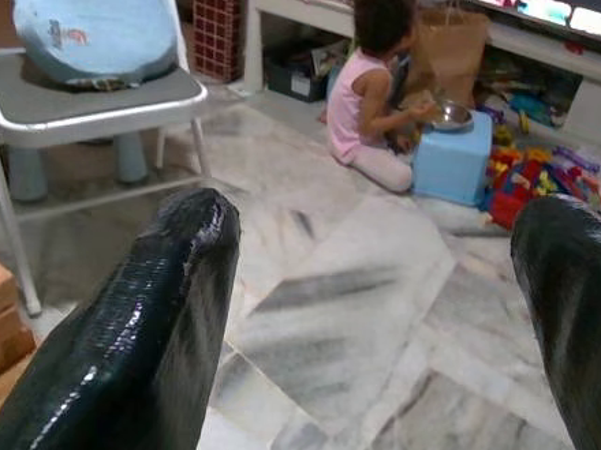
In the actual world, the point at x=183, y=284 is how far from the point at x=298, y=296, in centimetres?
approx. 119.2 cm

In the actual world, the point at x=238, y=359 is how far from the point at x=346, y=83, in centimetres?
approx. 85.0 cm

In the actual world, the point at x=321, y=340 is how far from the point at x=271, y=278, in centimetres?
approx. 20.1 cm

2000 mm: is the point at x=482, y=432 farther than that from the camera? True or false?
false

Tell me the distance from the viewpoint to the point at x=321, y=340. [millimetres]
approx. 1163 mm

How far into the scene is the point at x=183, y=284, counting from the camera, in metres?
approx. 0.071 m

